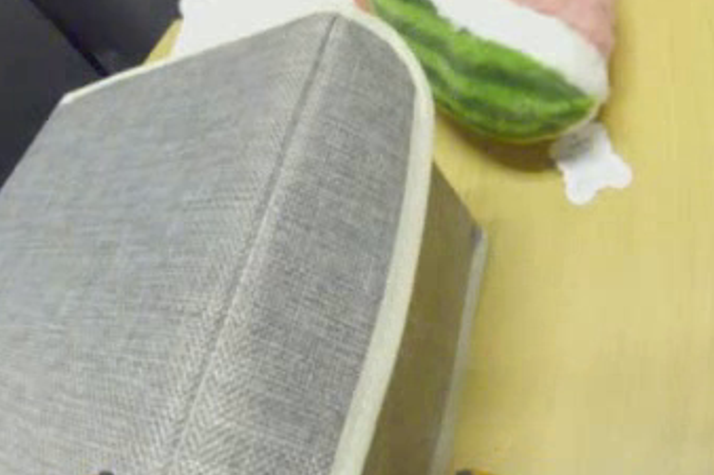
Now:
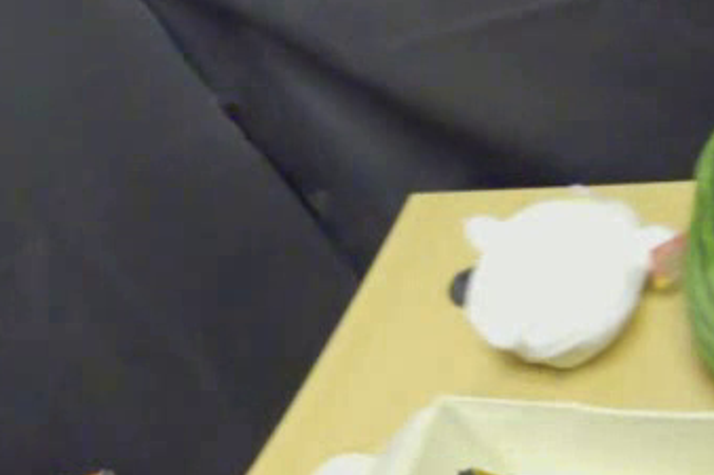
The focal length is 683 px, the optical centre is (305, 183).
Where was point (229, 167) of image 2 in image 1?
[6, 28]
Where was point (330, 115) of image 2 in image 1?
out of view
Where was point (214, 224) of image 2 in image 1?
out of view
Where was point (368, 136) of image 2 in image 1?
out of view
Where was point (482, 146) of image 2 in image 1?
out of view
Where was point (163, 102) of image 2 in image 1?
out of view
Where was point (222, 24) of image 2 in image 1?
out of view
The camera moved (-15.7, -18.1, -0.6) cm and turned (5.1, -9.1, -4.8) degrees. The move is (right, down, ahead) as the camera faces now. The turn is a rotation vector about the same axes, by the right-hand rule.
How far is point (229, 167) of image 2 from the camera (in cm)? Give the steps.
Match in image 1: (6, 28)
Lens distortion: too large to triangulate
Depth by eye ≈ 99.6 cm
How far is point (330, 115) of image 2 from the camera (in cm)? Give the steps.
Match in image 1: out of view, so can't triangulate
Depth by eye ≈ 94.4 cm
